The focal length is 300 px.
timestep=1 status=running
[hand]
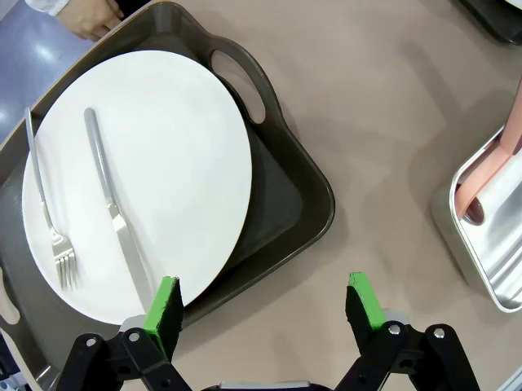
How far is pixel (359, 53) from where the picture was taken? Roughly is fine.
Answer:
247 mm
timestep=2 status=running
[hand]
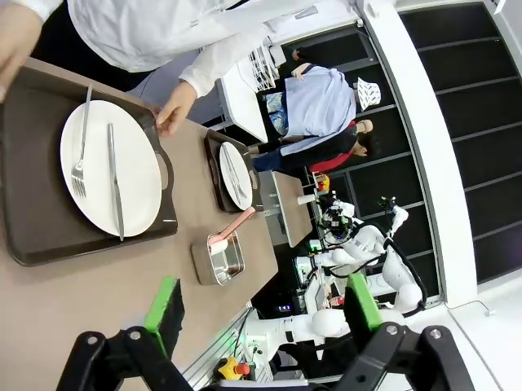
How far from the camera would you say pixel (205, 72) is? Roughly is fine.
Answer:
684 mm
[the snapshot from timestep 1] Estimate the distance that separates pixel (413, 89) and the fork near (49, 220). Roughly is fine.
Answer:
375 mm
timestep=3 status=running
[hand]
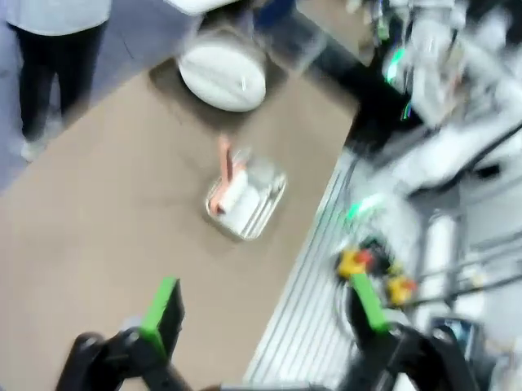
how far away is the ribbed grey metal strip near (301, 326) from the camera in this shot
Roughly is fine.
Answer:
759 mm
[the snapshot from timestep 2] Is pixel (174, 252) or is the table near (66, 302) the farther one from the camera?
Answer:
pixel (174, 252)
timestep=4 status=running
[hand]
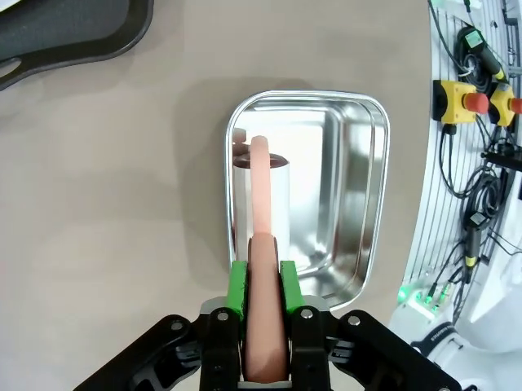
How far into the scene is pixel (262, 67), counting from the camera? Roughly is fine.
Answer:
218 mm
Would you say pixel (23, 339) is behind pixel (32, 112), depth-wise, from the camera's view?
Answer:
yes
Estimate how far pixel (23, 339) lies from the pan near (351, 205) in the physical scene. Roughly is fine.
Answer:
365 mm
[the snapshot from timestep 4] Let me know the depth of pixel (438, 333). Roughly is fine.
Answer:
508 mm
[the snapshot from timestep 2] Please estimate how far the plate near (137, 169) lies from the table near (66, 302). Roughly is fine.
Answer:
298 mm
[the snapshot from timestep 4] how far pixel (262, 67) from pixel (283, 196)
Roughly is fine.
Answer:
104 mm
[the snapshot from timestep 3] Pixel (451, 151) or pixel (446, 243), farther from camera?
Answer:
pixel (446, 243)
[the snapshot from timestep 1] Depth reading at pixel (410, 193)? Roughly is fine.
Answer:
229 mm
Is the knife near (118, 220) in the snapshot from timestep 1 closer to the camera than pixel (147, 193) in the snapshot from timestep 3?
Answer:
yes
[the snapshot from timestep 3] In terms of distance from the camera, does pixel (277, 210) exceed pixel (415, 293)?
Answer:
no
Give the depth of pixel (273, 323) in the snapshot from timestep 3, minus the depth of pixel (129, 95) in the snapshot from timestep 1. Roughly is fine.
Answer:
472 mm
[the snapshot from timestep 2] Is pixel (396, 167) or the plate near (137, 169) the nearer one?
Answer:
the plate near (137, 169)
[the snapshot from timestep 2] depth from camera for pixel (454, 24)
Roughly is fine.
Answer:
3412 mm
